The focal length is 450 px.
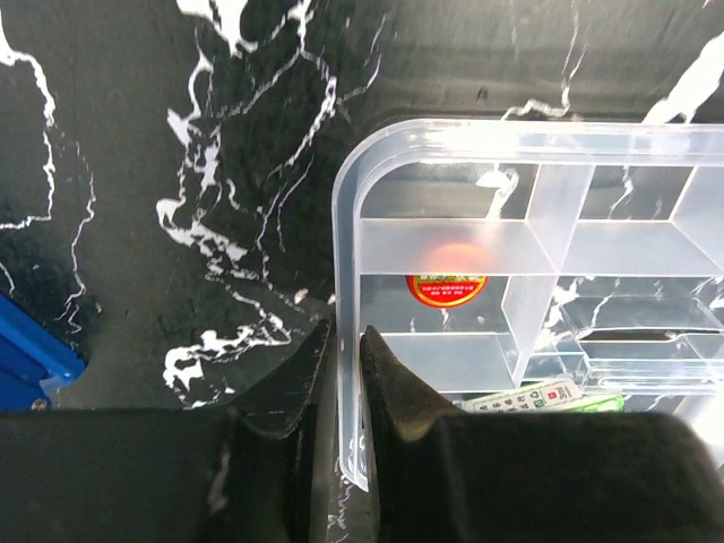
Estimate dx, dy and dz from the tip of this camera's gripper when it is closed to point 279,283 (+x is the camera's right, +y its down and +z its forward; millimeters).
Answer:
(-24, -16, 7)

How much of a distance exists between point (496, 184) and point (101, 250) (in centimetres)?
13.1

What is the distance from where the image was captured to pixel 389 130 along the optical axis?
0.119 m

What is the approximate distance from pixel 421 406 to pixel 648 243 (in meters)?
0.104

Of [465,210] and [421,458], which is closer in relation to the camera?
[421,458]

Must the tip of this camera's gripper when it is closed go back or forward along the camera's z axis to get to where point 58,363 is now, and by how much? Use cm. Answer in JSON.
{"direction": "forward", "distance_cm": 2.4}

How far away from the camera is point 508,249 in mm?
135

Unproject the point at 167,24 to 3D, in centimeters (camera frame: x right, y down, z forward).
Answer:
(-4.6, -6.1, 10.8)

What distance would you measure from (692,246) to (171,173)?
162mm

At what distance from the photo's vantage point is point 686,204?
135 mm

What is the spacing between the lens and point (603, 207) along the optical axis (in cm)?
13.6

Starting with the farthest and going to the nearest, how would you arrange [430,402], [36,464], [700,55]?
[700,55] > [430,402] > [36,464]

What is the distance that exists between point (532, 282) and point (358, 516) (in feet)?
0.635

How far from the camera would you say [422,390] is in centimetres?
8.7

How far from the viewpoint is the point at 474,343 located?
170mm

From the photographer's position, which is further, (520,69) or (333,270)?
(333,270)

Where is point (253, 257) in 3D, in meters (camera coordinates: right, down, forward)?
(-0.034, -0.006, 0.150)

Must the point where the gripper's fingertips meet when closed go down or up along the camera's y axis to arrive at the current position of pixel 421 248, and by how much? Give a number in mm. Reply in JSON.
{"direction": "up", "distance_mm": 27}

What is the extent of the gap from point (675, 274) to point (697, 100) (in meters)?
0.049

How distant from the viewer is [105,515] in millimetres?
29

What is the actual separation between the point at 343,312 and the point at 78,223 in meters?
0.091

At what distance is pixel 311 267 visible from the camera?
0.152m

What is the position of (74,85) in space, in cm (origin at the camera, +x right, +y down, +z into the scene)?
(-7.5, -5.0, 11.7)

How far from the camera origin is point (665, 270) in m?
0.132

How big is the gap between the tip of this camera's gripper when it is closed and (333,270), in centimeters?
2.1

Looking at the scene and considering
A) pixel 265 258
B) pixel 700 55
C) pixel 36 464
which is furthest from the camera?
pixel 265 258
